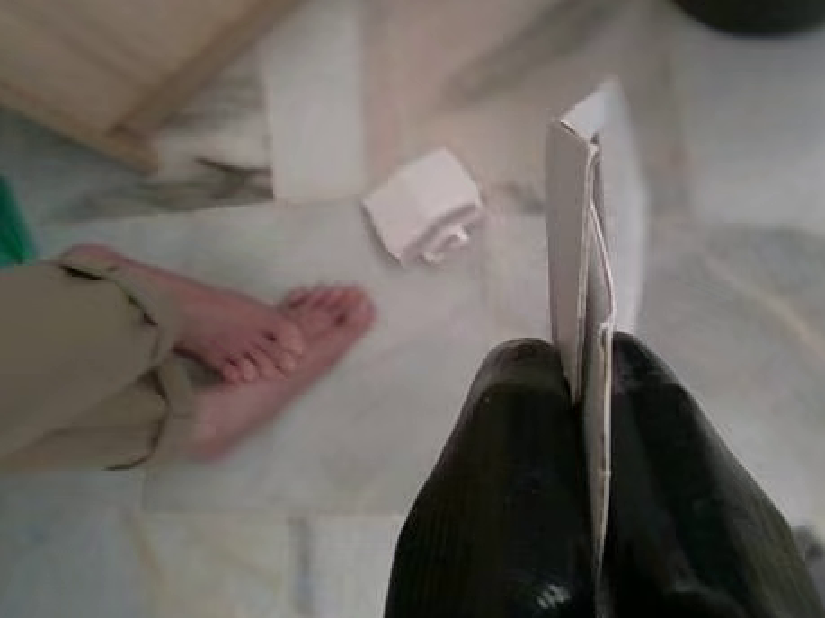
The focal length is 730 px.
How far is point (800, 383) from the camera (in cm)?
62.5
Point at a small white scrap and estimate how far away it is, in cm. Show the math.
Pixel: (428, 202)
Endpoints: (381, 242), (472, 179)
Size in the image = sqrt((472 - 381)**2 + (242 - 179)**2) = 111 px
Real size ~ 10.7 cm
Distance from the camera = focal length * real size / size in the image = 730 * 10.7 / 111 = 70.4 cm
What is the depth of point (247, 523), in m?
0.731
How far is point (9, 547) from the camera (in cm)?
84.5
